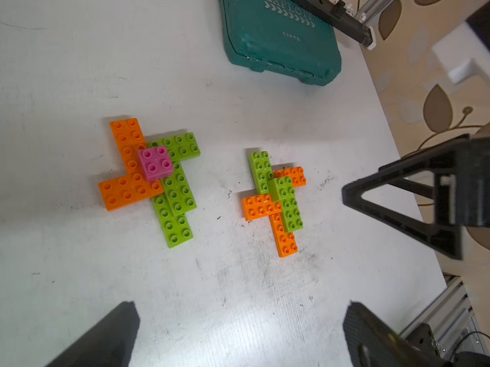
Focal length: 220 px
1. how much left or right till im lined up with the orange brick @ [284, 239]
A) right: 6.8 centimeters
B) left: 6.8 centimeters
A)
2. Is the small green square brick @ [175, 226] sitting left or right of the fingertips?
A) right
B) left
B)
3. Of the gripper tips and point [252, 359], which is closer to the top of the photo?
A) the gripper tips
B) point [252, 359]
A)
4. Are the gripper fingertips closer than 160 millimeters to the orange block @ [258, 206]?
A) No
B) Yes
A)
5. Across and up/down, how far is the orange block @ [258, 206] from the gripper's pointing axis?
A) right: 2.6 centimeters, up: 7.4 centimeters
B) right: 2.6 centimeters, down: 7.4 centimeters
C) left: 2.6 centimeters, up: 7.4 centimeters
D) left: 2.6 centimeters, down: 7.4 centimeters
B)
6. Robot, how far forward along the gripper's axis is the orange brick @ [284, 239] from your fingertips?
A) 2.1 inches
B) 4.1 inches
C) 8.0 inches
C)
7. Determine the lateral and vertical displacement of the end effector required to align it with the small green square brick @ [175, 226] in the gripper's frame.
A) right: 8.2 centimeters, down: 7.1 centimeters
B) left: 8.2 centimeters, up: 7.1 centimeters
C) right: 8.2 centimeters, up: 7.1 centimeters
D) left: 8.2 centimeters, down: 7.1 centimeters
D)
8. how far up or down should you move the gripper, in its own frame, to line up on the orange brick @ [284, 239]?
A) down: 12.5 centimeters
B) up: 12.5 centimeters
A)
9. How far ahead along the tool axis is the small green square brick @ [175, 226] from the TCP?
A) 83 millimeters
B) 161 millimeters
B)
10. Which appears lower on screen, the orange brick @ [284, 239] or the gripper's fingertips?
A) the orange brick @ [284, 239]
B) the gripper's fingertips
B)
